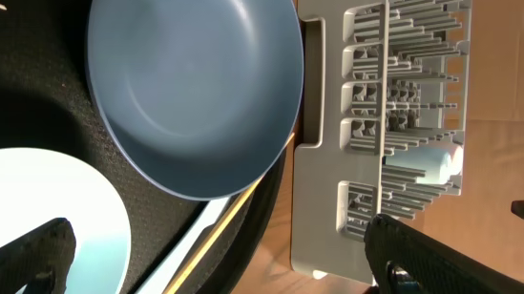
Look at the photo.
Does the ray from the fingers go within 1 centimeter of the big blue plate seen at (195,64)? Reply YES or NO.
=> NO
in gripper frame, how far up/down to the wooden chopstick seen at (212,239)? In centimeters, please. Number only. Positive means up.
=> -14.3
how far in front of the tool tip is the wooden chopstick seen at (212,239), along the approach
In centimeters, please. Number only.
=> 13.1
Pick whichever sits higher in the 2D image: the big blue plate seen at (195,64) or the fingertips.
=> the big blue plate seen at (195,64)
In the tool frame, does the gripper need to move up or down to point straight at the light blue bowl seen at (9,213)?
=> down
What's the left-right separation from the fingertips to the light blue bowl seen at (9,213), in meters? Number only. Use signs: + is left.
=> 0.120
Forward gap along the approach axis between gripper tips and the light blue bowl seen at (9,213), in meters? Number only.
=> 0.064
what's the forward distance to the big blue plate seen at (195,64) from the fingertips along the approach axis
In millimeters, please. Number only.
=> 189
